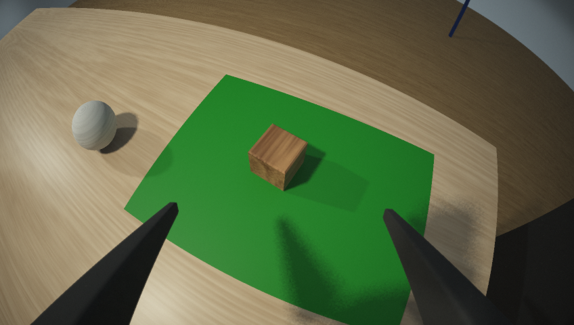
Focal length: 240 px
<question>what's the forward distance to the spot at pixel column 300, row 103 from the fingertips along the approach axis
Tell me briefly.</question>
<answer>About 18.4 centimeters along the axis.</answer>
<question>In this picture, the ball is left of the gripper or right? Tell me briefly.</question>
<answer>Looks like left.</answer>
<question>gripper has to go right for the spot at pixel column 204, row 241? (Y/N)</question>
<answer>N</answer>
